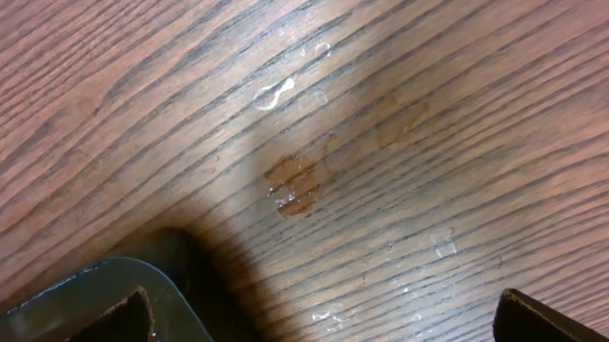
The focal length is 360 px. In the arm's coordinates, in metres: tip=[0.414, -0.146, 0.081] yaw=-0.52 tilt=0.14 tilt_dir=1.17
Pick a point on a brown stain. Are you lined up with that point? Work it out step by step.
Brown stain: pixel (293, 186)
Where the gripper would land: (325, 197)
Gap right in the image ≈ -0.016 m
Gap up in the image ≈ 0.006 m
Image right, in the arm's axes = (cos(yaw), sin(yaw)) = (cos(-0.52), sin(-0.52)) = (0.868, -0.497)
Image up, in the arm's axes = (-sin(yaw), cos(yaw)) = (0.497, 0.868)
Move = gap right × image right + gap up × image up = -0.016 × (0.868, -0.497) + 0.006 × (0.497, 0.868) = (-0.011, 0.013) m
Target = tip + move = (0.414, -0.146) + (-0.011, 0.013) = (0.403, -0.133) m
Length of the move = √((-0.011)² + 0.013²) = 0.017 m
Lined up (within 0.02 m)? 0.017 < 0.02, so yes
